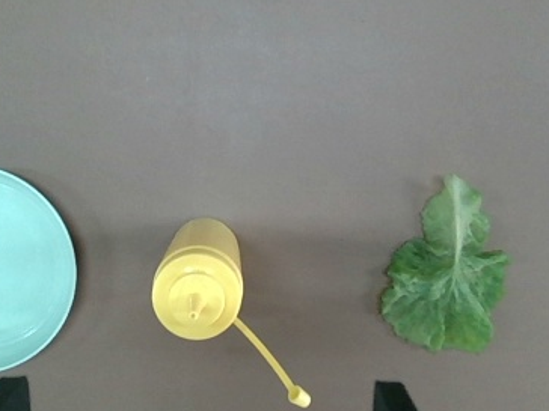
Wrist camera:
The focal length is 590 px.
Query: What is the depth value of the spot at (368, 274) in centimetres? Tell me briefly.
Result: 57.3 centimetres or so.
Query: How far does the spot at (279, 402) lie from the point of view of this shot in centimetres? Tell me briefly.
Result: 58.4 centimetres.
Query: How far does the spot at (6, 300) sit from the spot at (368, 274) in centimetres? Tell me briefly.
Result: Just about 34.9 centimetres.
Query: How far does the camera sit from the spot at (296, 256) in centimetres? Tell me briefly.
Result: Its depth is about 56.7 centimetres.
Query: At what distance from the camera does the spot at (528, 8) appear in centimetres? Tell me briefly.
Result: About 54.8 centimetres from the camera.
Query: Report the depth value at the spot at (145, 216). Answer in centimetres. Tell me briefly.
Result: The spot at (145, 216) sits about 55.4 centimetres away.
